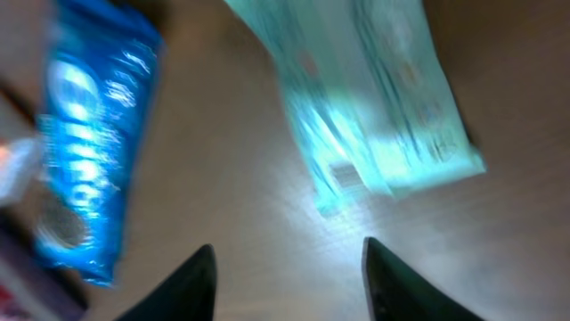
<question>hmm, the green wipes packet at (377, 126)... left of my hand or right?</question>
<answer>right</answer>
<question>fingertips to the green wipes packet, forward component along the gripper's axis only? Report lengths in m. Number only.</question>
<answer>0.073</answer>
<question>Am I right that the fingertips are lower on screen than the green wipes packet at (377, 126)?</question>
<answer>yes</answer>
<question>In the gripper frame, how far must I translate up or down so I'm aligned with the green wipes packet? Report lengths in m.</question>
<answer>up: 0.024</answer>
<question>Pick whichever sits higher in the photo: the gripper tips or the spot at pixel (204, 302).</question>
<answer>the gripper tips</answer>
